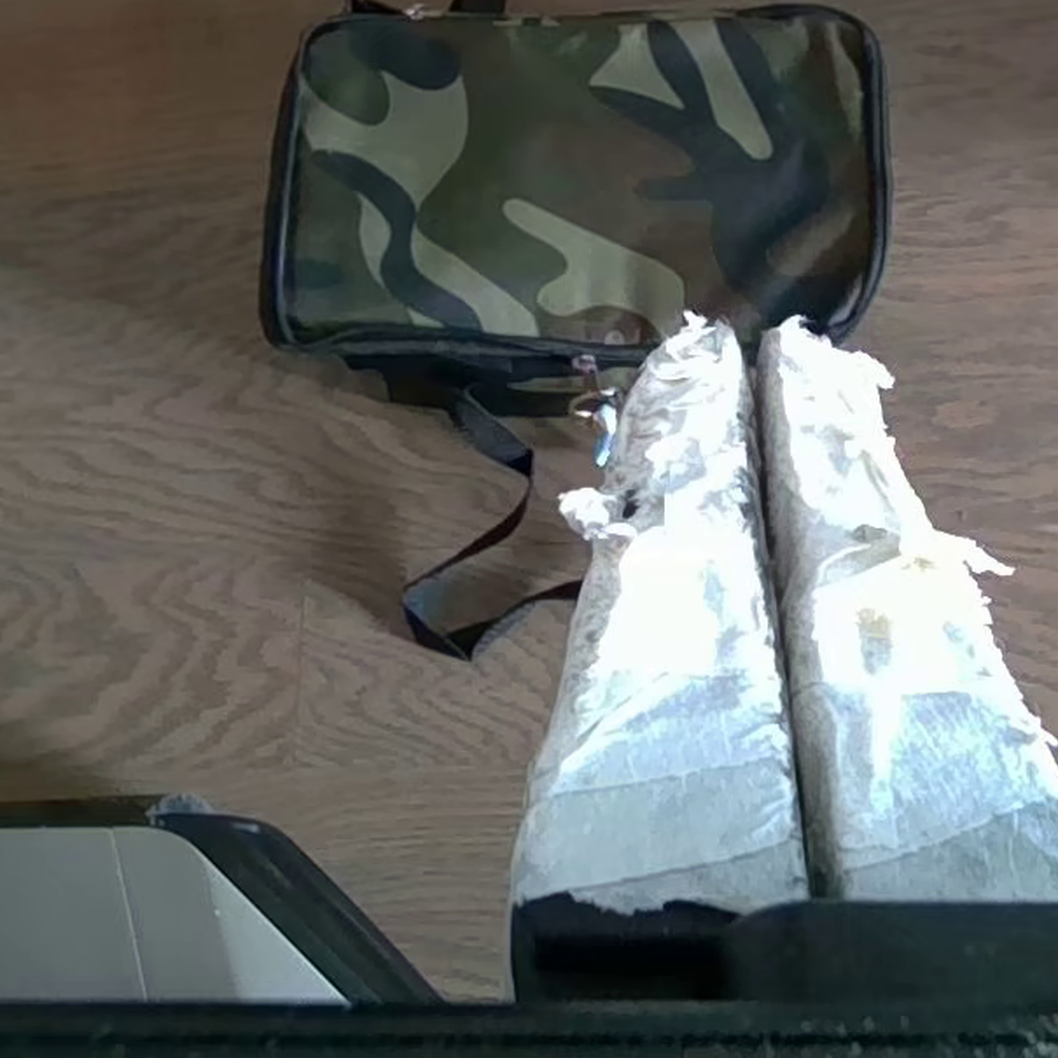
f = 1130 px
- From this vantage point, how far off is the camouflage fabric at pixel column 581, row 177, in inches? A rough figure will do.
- 23 inches.
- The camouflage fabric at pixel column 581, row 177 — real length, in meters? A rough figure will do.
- 0.30 meters.
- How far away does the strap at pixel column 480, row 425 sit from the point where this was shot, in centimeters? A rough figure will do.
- 60 centimeters.
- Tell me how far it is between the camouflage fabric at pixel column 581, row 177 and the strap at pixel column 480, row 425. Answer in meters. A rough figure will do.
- 0.14 meters.
